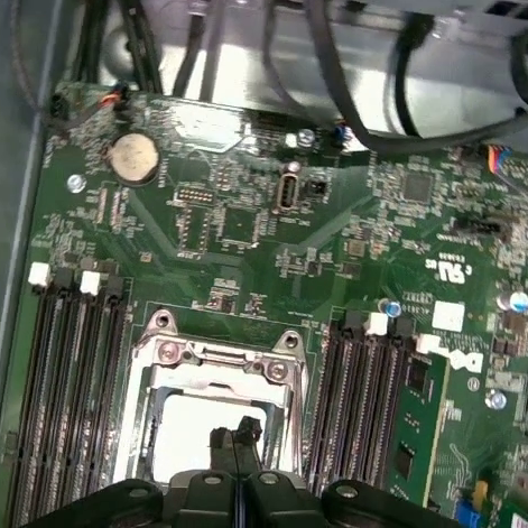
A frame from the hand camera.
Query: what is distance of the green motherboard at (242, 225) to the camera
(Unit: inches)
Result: 7.6 in
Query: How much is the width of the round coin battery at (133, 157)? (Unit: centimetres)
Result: 2.0 cm
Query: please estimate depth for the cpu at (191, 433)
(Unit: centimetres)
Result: 18.4 cm
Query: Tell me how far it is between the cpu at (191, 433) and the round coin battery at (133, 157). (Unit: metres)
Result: 0.118 m
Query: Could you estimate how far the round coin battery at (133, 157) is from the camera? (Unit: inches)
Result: 7.4 in
